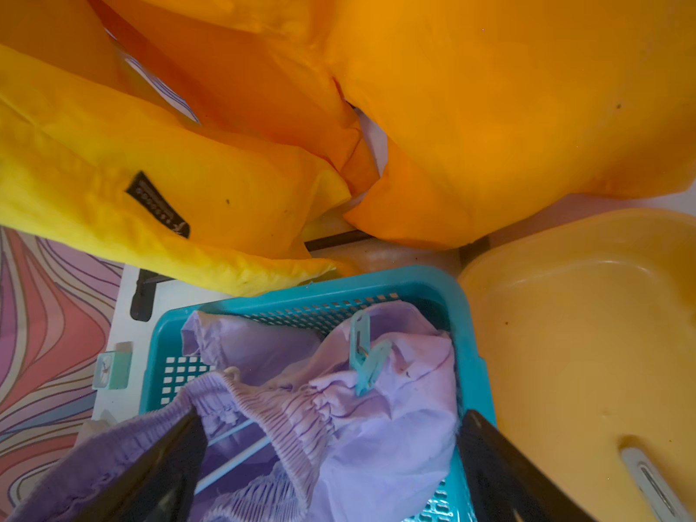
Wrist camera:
Q1. Toward which side of the frame must the yellow tray at pixel (618, 305) be moved to get to the teal clothespin? Say left or right.
A1. Left

Q2. Will moving the gripper forward by 20 cm undershoot the yellow tray at pixel (618, 305) at the fingertips? Write 1 for yes and 0 for no.
A2. 0

Q3. Would a 6 cm forward shift leave the gripper's fingertips short of the teal clothespin? Write 1 for yes and 0 for no.
A3. 1

